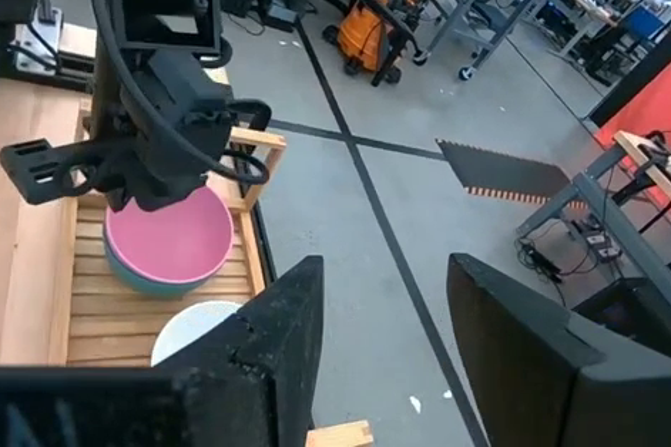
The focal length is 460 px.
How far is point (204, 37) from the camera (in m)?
0.347
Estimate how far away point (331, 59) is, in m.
3.190
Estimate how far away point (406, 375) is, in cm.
171.5
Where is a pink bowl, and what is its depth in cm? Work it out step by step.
Location: (171, 241)
Edge pixels: (113, 250), (232, 228)
Size in pixels = sqrt((232 - 113)**2 + (250 - 228)**2) = 121 px
True size ~ 13.9 cm
Distance from the camera = focal length * true size / size in pixels = 460 * 13.9 / 121 = 52.8 cm
